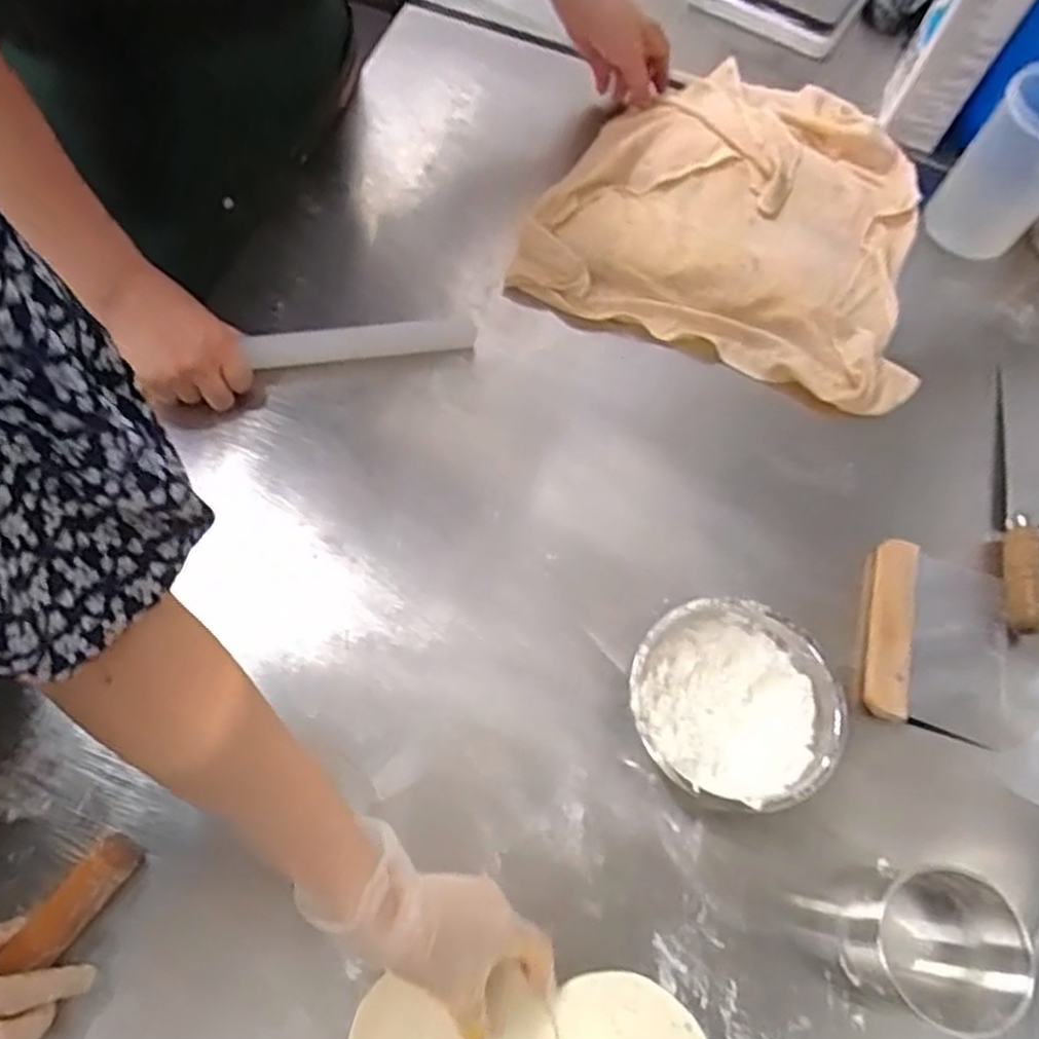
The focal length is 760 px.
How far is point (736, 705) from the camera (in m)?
0.53
